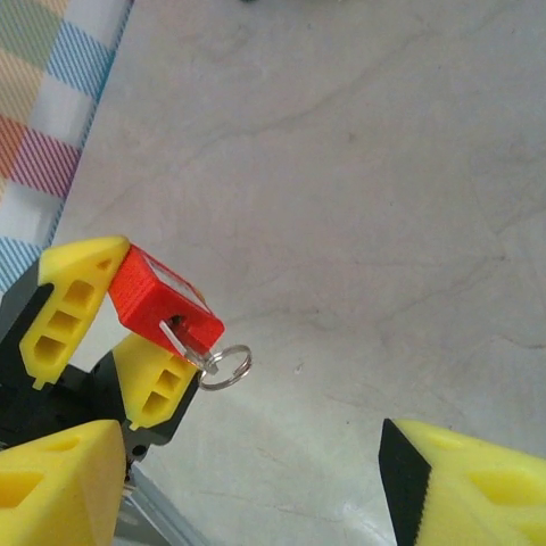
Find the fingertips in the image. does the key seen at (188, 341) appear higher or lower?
higher

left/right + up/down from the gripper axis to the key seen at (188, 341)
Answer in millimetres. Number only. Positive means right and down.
(-24, 28)

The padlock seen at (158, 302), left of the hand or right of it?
left

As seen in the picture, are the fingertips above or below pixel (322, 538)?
above

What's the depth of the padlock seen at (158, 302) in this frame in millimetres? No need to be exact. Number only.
161

